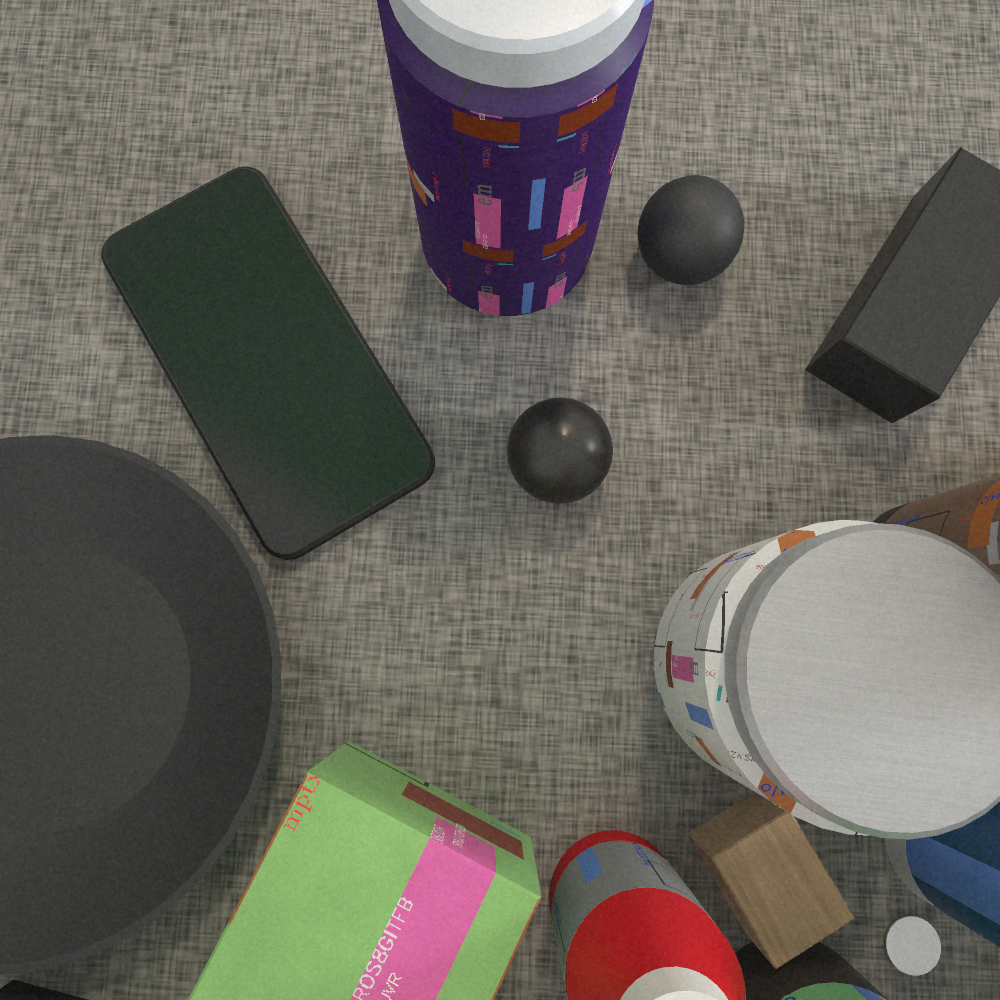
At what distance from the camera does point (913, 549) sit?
20.8 cm

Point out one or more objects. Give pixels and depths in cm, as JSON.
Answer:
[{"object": "block", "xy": [920, 295], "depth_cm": 28.6}]

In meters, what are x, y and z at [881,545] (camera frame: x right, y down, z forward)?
(0.099, 0.012, 0.208)

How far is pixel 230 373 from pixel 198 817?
0.161m

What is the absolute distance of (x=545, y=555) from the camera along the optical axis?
30.5cm

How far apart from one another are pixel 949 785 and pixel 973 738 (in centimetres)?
1.3

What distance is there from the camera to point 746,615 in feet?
0.679

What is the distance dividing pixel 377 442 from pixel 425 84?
5.43 inches

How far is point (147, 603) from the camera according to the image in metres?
0.297

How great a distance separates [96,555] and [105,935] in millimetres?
129

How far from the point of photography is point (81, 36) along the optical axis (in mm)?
340

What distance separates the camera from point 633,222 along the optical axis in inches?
12.92

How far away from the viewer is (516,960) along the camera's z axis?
28.2 cm

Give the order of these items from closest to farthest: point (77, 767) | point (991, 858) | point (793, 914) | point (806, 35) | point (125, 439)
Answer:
point (991, 858), point (793, 914), point (77, 767), point (125, 439), point (806, 35)

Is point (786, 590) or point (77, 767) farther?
point (77, 767)

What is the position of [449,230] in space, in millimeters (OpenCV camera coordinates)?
(-16, -88, 260)

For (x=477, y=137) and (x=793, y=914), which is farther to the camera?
(x=793, y=914)

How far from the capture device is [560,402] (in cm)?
28.2
